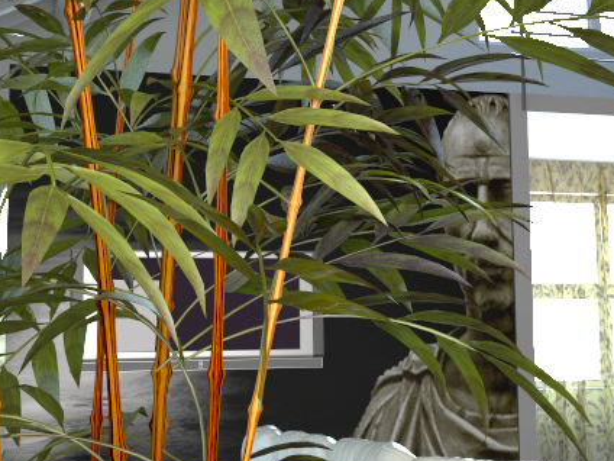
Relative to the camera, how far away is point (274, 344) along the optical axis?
7073mm

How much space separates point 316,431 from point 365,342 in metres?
0.56

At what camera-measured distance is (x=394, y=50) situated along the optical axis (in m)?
1.64

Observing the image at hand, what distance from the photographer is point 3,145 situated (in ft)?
3.56

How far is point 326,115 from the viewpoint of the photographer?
120 cm

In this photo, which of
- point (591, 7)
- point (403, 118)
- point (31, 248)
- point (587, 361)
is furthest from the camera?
point (587, 361)

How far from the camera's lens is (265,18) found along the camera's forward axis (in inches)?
62.9

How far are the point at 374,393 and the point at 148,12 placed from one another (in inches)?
251

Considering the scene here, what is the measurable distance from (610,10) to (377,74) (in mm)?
685

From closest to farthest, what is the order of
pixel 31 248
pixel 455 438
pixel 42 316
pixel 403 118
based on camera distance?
pixel 31 248 < pixel 403 118 < pixel 42 316 < pixel 455 438

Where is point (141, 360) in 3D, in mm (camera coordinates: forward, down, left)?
(6897, 680, 860)

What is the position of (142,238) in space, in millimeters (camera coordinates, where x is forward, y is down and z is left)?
(1635, 10, 202)

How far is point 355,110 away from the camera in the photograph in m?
1.32

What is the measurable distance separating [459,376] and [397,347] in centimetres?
41

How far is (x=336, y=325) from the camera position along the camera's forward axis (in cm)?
722

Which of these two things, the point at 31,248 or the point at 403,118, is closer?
the point at 31,248

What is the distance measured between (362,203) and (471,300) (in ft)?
21.0

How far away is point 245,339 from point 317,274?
6024 millimetres

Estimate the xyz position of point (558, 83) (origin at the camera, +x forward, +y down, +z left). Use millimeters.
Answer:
(9578, -1115, -1898)

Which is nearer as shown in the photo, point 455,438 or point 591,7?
point 591,7

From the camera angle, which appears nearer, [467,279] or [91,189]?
[91,189]

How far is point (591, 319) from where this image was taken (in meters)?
14.5

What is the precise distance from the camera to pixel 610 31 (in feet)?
32.4
